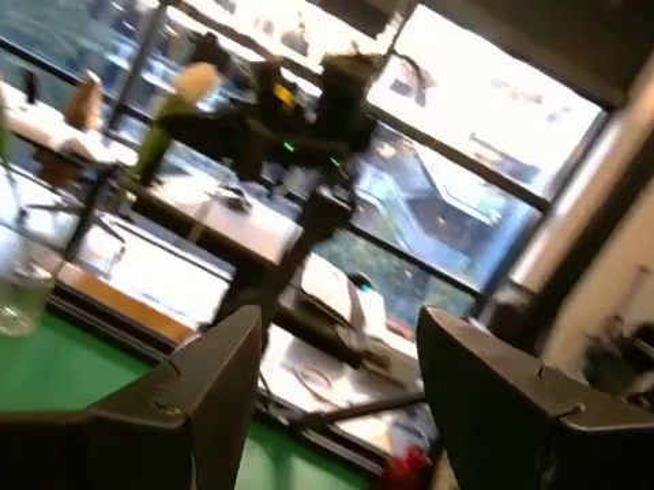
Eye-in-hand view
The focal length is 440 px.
What's the z-distance of the spot at pixel (497, 109) from the camera?
Answer:
331 cm
How far does the spot at pixel (497, 109) sit from the spot at pixel (639, 198)?
Answer:
298 cm
Could you tell me how far apart the spot at pixel (399, 308) and the spot at pixel (413, 281) really are?
Answer:
26 cm
Work out how far the spot at pixel (94, 90) is from the camera's viewpoint.
Answer:
267 cm
If you measured straight from the spot at pixel (97, 298) to the spot at pixel (94, 90) with a ruler, what would you get?
Answer:
245 cm
